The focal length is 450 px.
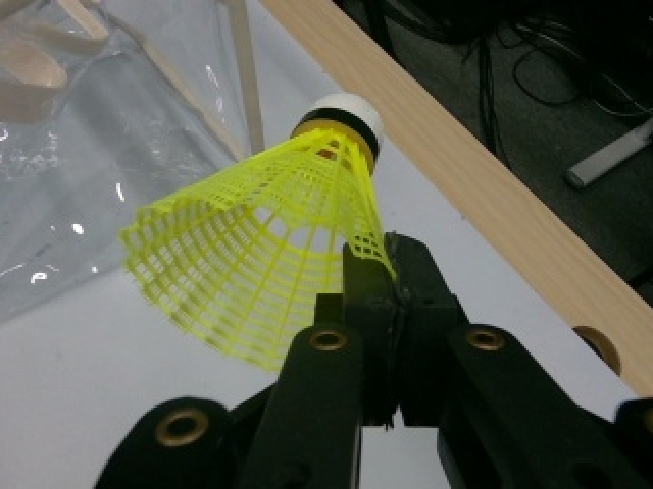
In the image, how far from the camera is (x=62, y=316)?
11.31 inches

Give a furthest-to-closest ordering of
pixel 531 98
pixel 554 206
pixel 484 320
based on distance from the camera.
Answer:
pixel 531 98 → pixel 554 206 → pixel 484 320

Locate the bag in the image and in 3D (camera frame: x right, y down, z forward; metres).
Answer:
(35,184), at (-0.211, -0.044, 0.329)

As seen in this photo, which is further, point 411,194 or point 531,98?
point 531,98

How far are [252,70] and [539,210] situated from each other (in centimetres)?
29.3

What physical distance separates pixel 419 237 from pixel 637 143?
1.380 m

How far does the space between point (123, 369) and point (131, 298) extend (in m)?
0.047

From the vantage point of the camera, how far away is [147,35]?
1.356 ft

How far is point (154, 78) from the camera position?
395 millimetres

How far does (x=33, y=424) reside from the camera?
0.256 meters

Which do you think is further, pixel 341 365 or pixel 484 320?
pixel 484 320

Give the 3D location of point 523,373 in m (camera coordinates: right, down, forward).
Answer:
(0.028, 0.018, 0.061)

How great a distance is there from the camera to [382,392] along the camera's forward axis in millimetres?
80

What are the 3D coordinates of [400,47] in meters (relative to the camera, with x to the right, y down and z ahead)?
(0.250, -0.659, 1.471)

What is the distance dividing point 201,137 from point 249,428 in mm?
340

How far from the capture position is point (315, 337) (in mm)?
72

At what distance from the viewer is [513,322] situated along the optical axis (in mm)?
323

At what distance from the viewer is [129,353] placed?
281mm
